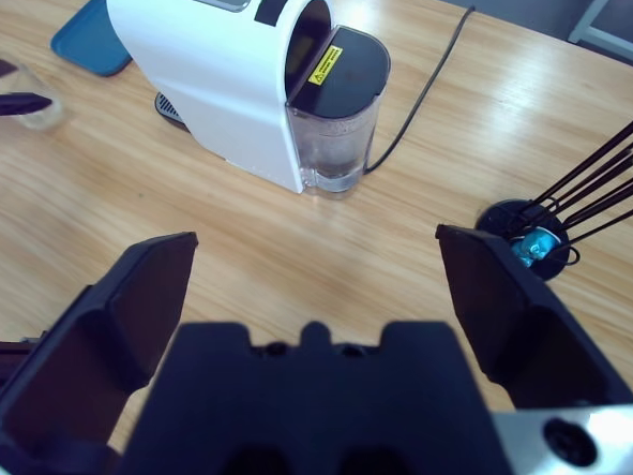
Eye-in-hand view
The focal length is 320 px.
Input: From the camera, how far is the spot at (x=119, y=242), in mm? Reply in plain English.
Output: About 436 millimetres.
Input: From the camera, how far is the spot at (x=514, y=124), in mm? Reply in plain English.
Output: The spot at (x=514, y=124) sits about 455 millimetres away.
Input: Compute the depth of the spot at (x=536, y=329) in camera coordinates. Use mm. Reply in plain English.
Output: That's 71 millimetres.
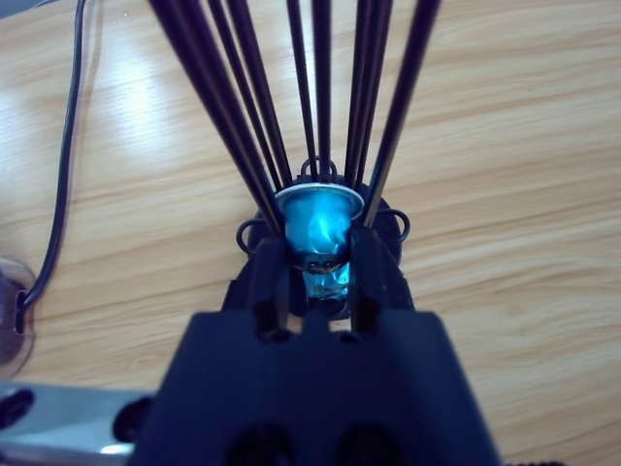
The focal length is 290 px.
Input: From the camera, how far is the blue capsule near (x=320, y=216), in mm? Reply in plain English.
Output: About 104 millimetres.
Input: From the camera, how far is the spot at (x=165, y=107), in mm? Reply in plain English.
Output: The spot at (x=165, y=107) sits about 257 millimetres away.
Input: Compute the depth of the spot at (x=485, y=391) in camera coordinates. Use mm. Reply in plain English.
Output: That's 182 millimetres.
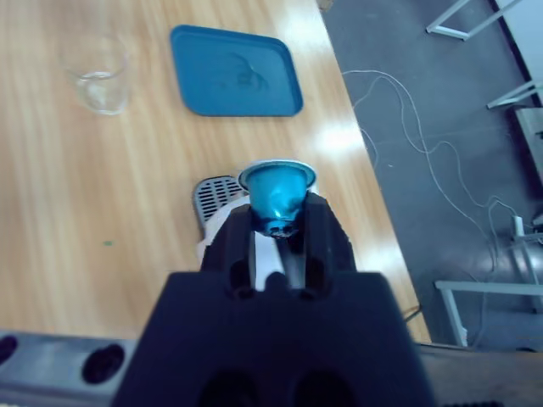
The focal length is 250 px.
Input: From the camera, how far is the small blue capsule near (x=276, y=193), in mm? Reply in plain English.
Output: About 103 millimetres.
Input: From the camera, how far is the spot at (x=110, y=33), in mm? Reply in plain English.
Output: The spot at (x=110, y=33) sits about 387 millimetres away.
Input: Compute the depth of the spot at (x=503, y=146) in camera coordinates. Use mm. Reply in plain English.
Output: That's 2554 millimetres.
